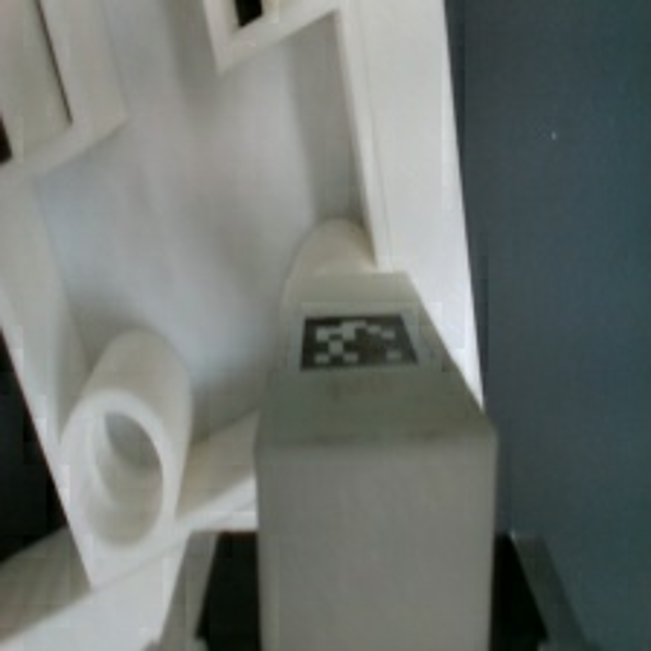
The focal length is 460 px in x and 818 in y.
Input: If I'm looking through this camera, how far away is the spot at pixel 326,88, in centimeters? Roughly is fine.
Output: 14 centimeters
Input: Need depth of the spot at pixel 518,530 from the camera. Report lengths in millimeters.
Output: 186 millimeters
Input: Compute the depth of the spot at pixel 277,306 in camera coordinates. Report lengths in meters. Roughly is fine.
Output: 0.15 meters
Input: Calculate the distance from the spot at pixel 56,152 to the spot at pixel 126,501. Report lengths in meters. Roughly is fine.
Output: 0.06 meters
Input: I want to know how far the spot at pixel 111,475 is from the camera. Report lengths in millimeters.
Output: 148 millimeters
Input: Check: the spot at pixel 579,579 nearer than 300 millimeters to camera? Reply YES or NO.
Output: YES
